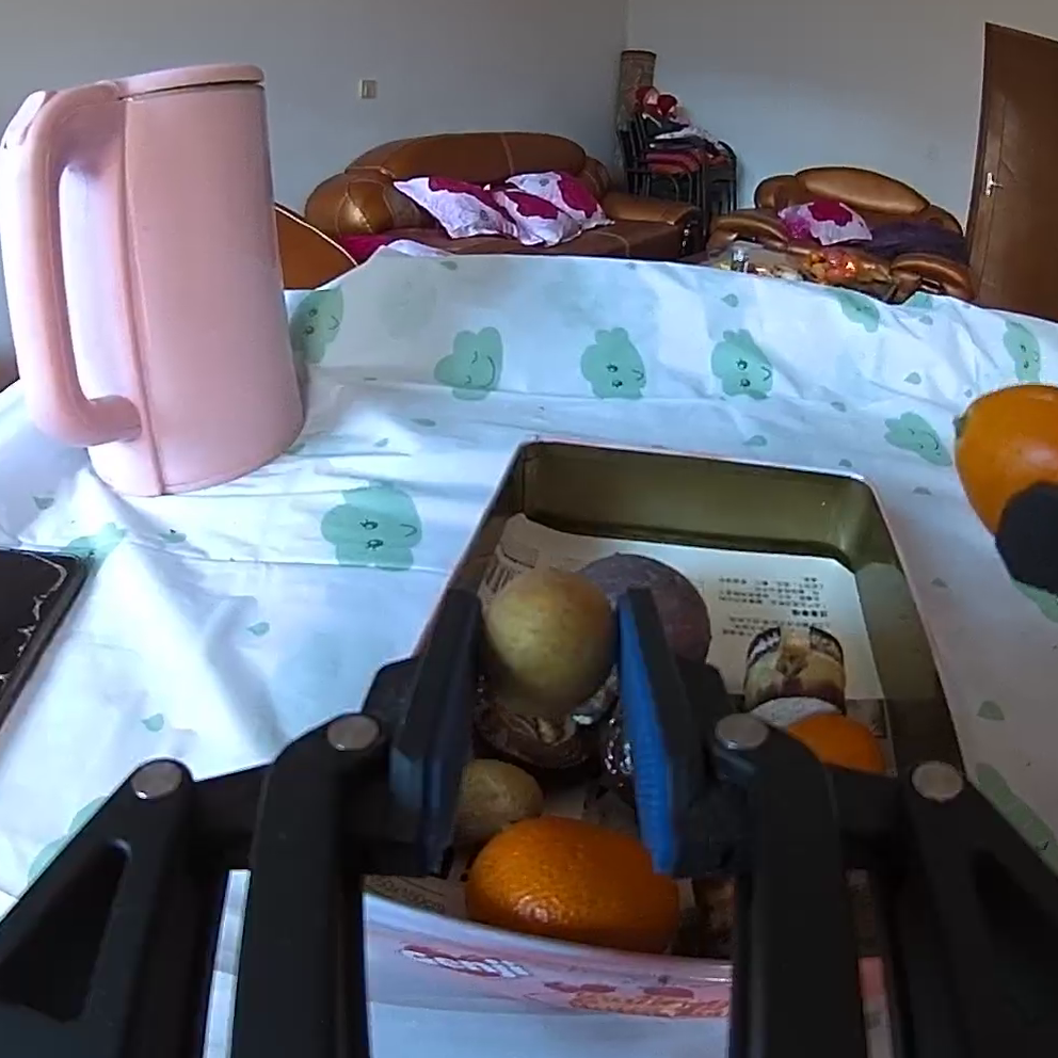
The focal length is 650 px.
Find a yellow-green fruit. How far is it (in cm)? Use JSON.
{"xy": [545, 622], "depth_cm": 10.7}
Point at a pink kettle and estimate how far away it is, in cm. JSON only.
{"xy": [137, 227], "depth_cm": 24.6}
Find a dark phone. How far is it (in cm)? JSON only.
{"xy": [0, 612], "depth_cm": 19.6}
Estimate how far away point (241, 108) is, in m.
0.268
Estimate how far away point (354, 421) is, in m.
0.360
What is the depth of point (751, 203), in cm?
425.9
